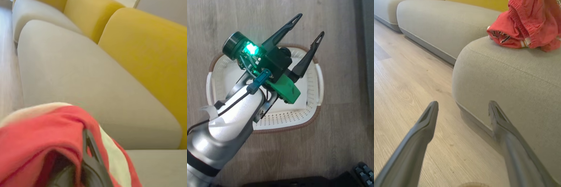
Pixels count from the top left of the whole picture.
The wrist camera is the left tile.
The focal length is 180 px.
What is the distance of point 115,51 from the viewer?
128.2 centimetres

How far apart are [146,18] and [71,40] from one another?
0.473 m

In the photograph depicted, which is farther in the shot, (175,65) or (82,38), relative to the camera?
(82,38)

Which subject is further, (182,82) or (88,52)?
(88,52)

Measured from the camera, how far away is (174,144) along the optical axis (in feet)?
2.263

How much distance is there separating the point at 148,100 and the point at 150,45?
1.307 feet

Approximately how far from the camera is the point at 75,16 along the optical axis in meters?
1.995

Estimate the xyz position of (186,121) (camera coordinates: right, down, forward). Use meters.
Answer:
(0.375, 0.117, 0.743)

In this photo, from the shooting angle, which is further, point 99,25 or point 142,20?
point 99,25

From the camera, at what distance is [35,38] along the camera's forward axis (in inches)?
36.15

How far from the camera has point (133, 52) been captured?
1112mm

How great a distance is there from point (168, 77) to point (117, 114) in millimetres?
445

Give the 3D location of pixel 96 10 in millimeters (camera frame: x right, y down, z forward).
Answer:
(22, -725, 1614)

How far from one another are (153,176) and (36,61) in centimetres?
61.0

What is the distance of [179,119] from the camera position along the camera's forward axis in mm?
766

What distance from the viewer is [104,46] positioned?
1.429 metres

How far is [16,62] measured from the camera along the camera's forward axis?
1.351m
